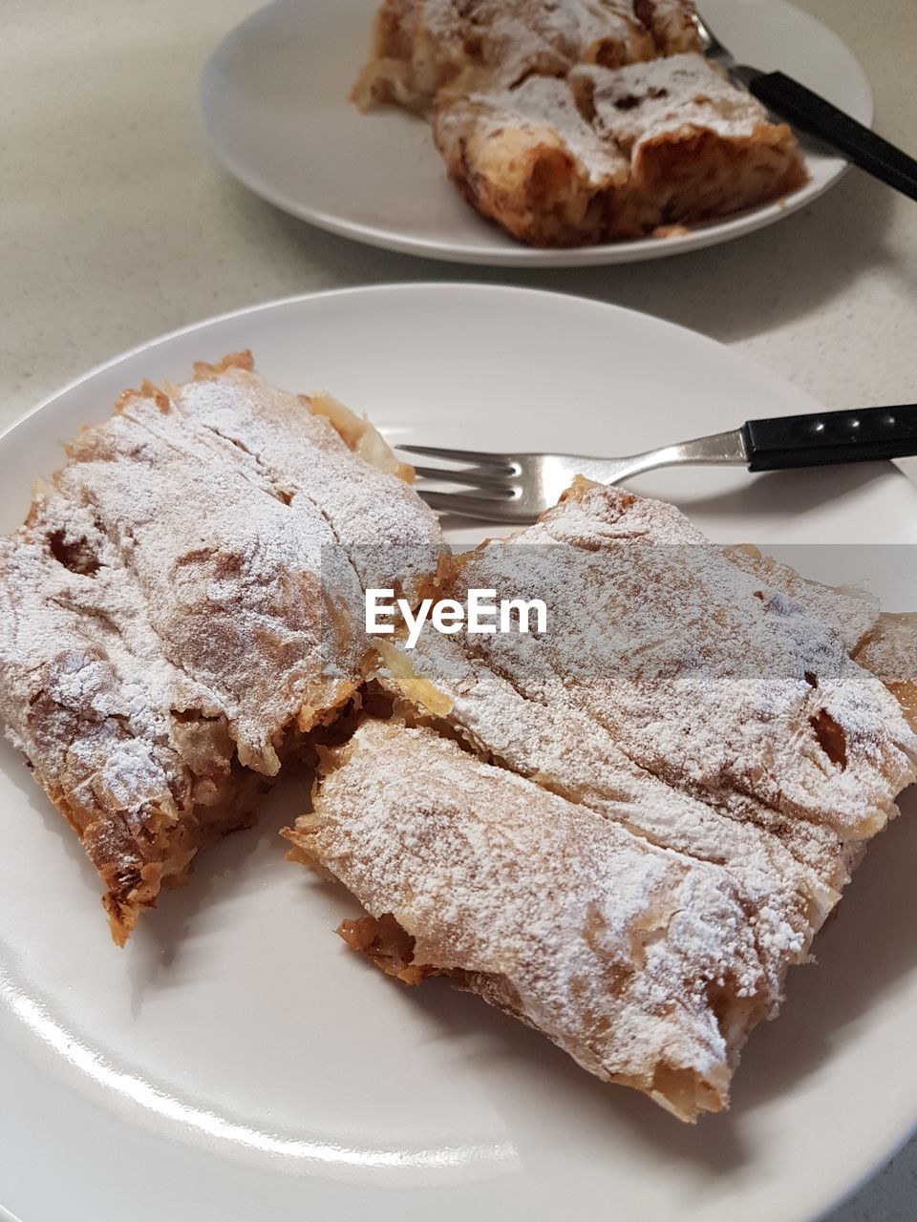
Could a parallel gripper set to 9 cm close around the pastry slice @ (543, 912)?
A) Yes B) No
A
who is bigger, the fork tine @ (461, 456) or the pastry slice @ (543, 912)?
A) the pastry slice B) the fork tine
A
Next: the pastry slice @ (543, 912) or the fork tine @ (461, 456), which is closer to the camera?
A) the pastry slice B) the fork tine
A
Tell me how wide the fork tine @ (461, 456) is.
0.3 cm.
